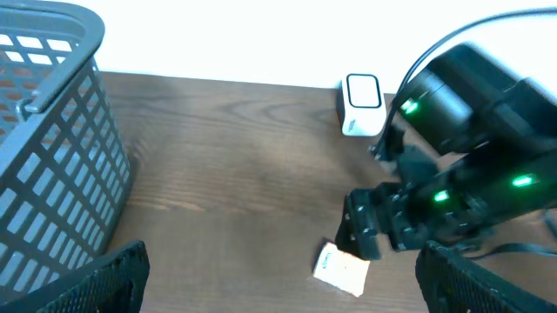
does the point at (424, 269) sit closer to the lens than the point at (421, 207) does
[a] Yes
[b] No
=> [a]
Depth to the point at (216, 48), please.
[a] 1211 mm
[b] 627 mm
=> [b]
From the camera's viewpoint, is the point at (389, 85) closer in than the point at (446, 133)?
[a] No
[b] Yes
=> [a]
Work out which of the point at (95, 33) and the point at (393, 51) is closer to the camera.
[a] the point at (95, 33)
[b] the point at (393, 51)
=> [a]
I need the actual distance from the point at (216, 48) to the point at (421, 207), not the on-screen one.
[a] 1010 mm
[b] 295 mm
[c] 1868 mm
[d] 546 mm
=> [d]
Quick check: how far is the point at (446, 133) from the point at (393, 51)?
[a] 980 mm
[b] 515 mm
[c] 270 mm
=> [b]
